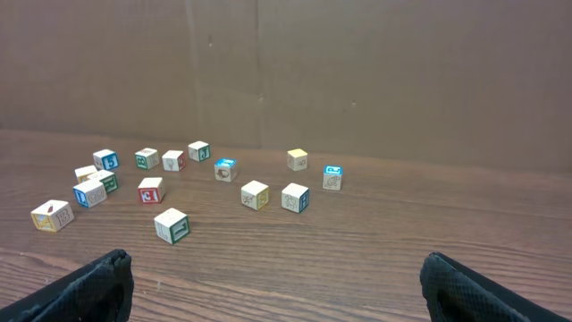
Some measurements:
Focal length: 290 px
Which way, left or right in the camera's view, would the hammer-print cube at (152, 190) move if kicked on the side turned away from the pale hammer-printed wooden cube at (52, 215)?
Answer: left
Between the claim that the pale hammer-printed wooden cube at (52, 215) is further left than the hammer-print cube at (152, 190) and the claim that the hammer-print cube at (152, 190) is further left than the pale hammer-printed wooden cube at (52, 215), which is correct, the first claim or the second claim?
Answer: the first claim
